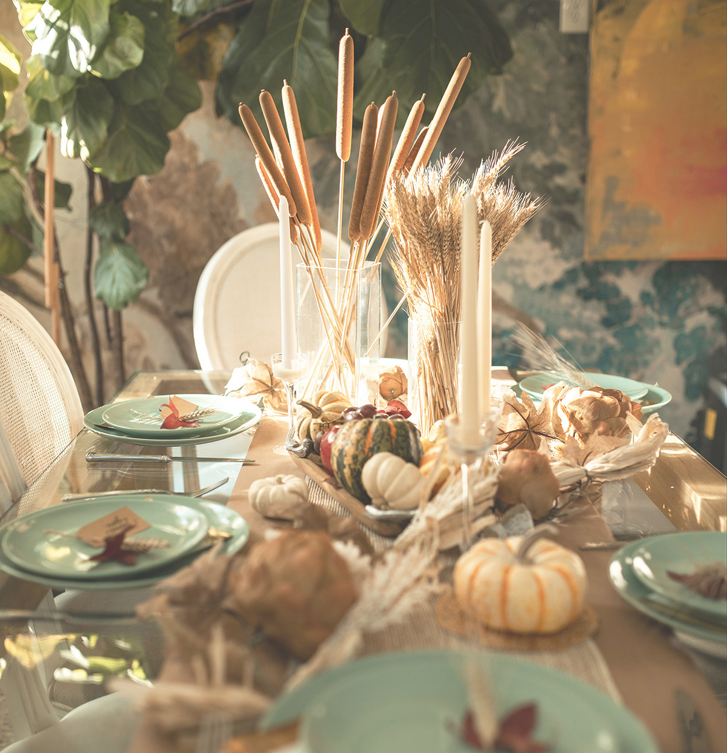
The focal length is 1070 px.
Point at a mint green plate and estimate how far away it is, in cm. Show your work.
Location: (171, 435)
Endpoints: (86, 427), (258, 420)
Span in the image = sqrt((258 - 86)^2 + (427 - 420)^2) = 172 px
Physical span ≈ 26.3 cm
Distance from the camera = focal length * physical span / span in the image = 1070 * 26.3 / 172 = 163.6 cm
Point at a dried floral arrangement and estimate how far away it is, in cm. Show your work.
Location: (438, 263)
Endpoints: (423, 427), (458, 161)
Span in the image = sqrt((458 - 423)^2 + (427 - 161)^2) = 268 px
Physical span ≈ 37.5 cm
Distance from the camera = focal length * physical span / span in the image = 1070 * 37.5 / 268 = 149.7 cm
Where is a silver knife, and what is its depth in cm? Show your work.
Location: (158, 458)
Endpoints: (86, 457), (253, 460)
Span in the image = sqrt((253 - 86)^2 + (460 - 457)^2) = 167 px
Physical span ≈ 24.0 cm
Distance from the camera = focal length * physical span / span in the image = 1070 * 24.0 / 167 = 153.8 cm
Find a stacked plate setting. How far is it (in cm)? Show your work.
Location: (150, 420)
Endpoints: (83, 423), (260, 417)
Span in the image = sqrt((260 - 83)^2 + (423 - 417)^2) = 177 px
Physical span ≈ 27.6 cm
Distance from the camera = focal length * physical span / span in the image = 1070 * 27.6 / 177 = 166.8 cm
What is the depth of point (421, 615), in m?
1.090
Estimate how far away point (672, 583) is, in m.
1.132
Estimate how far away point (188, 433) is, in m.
1.617
